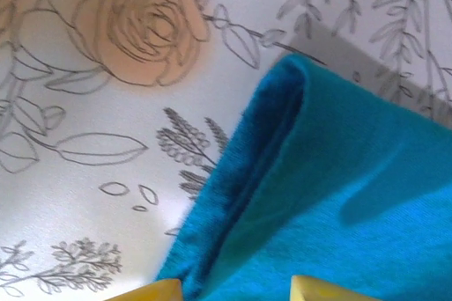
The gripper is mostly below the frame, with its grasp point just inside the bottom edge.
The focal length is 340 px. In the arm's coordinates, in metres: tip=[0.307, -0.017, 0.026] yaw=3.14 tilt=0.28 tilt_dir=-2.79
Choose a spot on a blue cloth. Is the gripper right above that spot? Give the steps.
Blue cloth: at (337, 187)
Where the gripper would land: (230, 278)
Error right in the picture ≈ 0.030 m
Error up in the picture ≈ 0.027 m
Picture right, in the arm's axes = (cos(yaw), sin(yaw)) = (cos(3.14), sin(3.14)) = (-1.000, 0.002)
Picture up, in the arm's axes = (-sin(yaw), cos(yaw)) = (-0.002, -1.000)
Move = error right × picture right + error up × picture up = 0.030 × (-1.000, 0.002) + 0.027 × (-0.002, -1.000) = (-0.030, -0.027) m
New position = tip + move = (0.307, -0.017) + (-0.030, -0.027) = (0.277, -0.044) m
Length of the move = √((-0.030)² + (-0.027)²) = 0.040 m
Lined up (within 0.02 m)? 0.040 ≥ 0.02, so no
